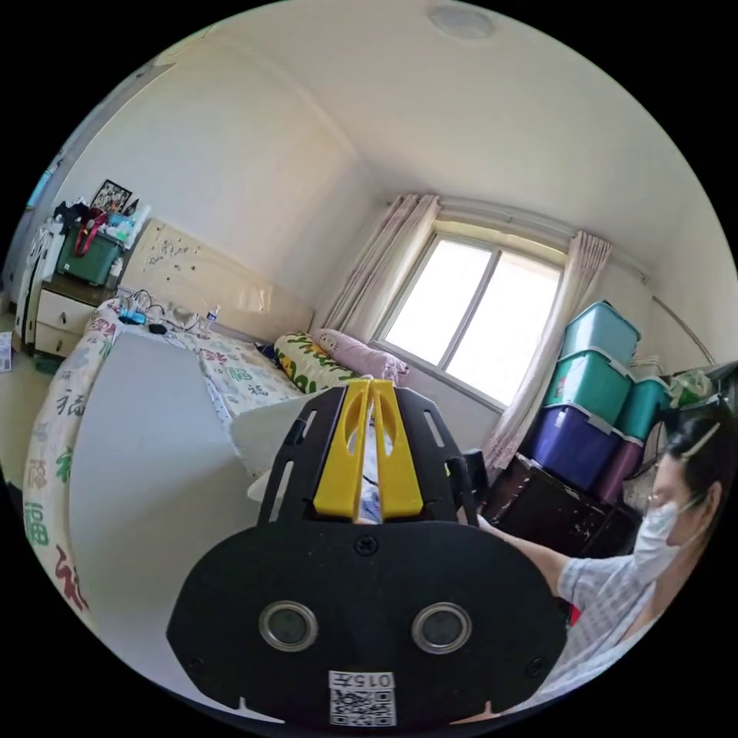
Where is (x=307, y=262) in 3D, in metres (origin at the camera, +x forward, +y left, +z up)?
(2.078, 0.702, 1.227)

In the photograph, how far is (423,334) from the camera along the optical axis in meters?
2.062

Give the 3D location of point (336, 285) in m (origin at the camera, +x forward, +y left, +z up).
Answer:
(2.261, 0.399, 1.011)

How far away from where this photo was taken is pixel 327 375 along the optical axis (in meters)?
1.381

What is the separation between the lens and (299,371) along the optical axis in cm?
143.9

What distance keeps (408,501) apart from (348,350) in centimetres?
153.0

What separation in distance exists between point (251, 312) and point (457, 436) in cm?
210.5

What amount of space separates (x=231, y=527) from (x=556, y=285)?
2562 millimetres

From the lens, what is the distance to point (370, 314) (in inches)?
78.72

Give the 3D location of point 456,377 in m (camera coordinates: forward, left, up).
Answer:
(1.830, -0.749, -0.007)

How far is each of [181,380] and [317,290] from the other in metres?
1.996

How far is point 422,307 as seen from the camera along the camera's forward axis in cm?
211.8

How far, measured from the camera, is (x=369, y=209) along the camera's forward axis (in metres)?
2.262

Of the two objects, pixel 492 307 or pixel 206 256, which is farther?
pixel 492 307

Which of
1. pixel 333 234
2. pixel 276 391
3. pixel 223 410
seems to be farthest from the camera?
pixel 333 234

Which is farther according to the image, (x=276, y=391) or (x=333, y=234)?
(x=333, y=234)

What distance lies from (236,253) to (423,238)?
73.58 inches

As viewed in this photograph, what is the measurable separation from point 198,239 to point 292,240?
3.032ft

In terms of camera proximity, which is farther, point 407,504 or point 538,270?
point 538,270

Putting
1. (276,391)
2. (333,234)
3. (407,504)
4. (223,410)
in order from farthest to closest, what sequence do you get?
(333,234) → (276,391) → (223,410) → (407,504)

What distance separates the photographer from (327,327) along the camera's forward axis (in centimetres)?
217.0

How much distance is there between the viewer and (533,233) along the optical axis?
143.0 cm

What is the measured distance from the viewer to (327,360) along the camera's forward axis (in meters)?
1.539
